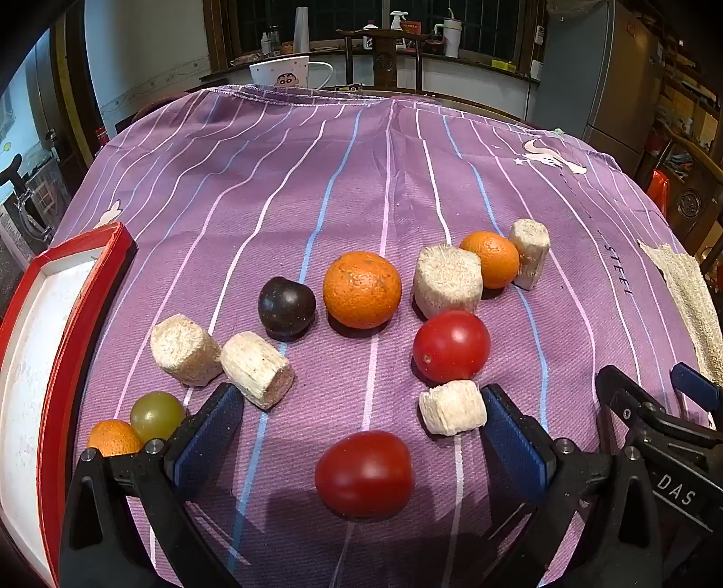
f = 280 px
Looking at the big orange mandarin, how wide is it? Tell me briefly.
Probably around 0.034 m.

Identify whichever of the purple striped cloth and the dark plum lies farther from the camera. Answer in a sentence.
The purple striped cloth lies farther out.

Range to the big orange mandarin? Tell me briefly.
Looks like 0.114 m.

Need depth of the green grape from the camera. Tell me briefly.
Roughly 0.087 m from the viewpoint.

